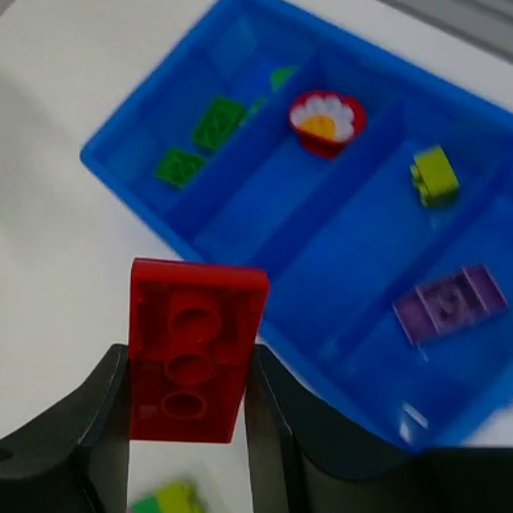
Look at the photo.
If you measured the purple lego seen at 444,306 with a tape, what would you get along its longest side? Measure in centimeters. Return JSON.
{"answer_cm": 6.1}
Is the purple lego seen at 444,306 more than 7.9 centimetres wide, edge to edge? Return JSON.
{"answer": false}
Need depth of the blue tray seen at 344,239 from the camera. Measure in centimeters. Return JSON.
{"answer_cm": 39.9}
